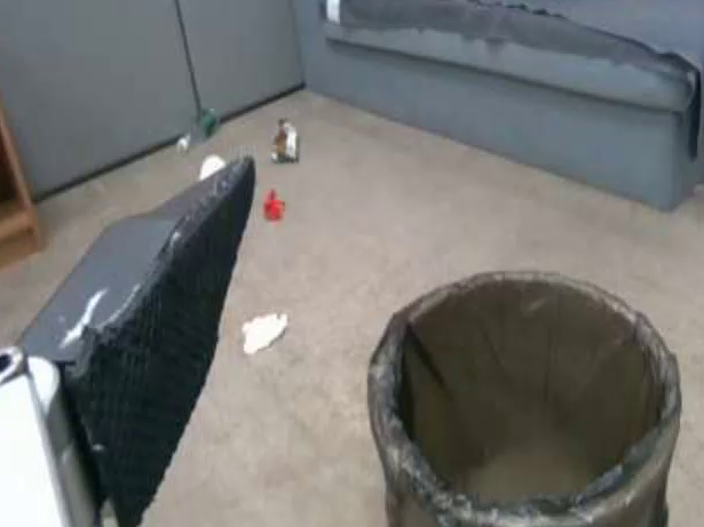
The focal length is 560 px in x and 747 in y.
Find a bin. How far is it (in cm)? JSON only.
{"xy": [525, 413], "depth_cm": 61.1}
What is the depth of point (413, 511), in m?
0.39
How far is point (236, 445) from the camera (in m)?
0.81
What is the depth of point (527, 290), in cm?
56.9
